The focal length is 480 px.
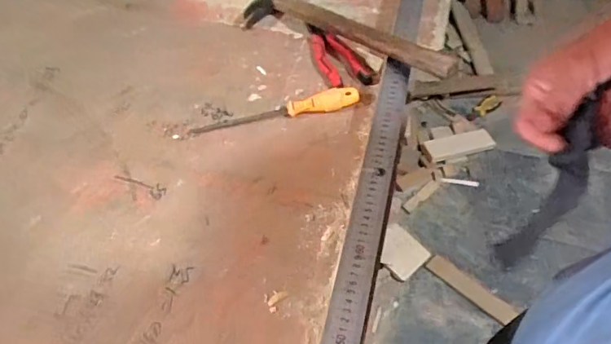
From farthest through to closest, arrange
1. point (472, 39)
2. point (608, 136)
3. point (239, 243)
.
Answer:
point (472, 39)
point (239, 243)
point (608, 136)

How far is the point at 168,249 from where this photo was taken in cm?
59.8

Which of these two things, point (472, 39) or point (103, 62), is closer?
point (103, 62)

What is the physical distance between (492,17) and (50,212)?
2.153 metres

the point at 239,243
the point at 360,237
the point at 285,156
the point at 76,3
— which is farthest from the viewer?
the point at 76,3

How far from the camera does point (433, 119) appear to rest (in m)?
1.769

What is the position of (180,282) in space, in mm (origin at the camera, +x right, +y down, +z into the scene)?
(-148, 131, 572)

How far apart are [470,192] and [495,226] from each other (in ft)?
0.456

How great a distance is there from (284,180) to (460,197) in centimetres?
109.7

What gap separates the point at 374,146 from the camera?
609mm

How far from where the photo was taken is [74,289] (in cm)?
57.7

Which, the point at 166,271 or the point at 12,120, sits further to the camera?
the point at 12,120

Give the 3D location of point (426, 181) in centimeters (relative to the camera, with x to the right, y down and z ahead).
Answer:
(40.6, 3.1, 162.2)

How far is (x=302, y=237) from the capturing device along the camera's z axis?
0.599 meters

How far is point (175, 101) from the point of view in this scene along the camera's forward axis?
76.2 centimetres

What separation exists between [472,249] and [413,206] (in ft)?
0.730

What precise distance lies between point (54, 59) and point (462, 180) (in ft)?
4.199

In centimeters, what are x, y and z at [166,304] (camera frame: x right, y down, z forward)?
(-15.9, 15.2, 55.5)

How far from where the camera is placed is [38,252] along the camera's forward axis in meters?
0.602

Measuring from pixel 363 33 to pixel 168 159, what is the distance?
1.135 ft

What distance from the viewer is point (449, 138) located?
1.724 meters

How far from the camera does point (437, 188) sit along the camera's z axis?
1610 millimetres

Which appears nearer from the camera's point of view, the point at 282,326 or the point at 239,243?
the point at 282,326
